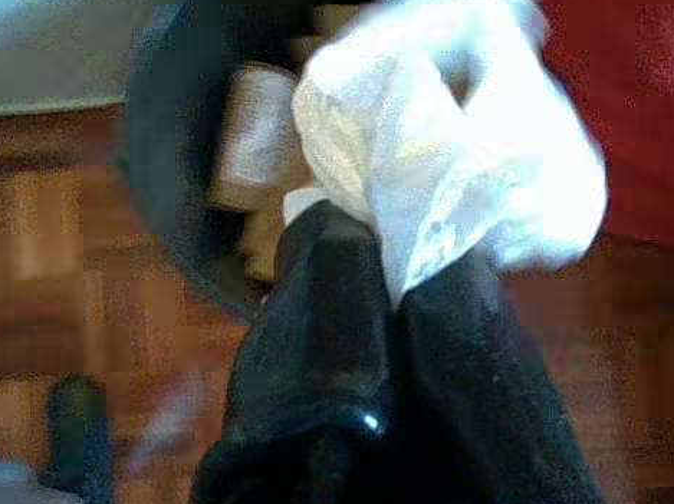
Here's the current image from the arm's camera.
[request] Which is farther out, the crumpled white plastic bag at [453, 148] or pixel [62, 19]?
[reply] Pixel [62, 19] is the more distant one.
[request] What's the camera depth reading for pixel [167, 42]?
[reply] About 0.406 m from the camera.
[request] What's the depth to pixel [378, 140]?
[reply] Estimated at 0.073 m.
[request] What is the depth value of pixel [477, 214]?
[reply] The camera is 0.069 m from pixel [477, 214].
[request] what's the gap in depth from pixel [388, 164] to pixel [181, 183]
[reply] Pixel [181, 183] sits 0.402 m further back.
[request] In three-dimensional space, how far apart are pixel [167, 42] and the crumpled white plastic bag at [453, 148]?
[reply] Just about 0.386 m.
[request] Depth of pixel [259, 151] from the viewer?
[reply] About 0.513 m from the camera.
[request] Estimate, in the real 3D scene, the distance from pixel [378, 140] to pixel [62, 19].
[reply] The distance is about 0.482 m.
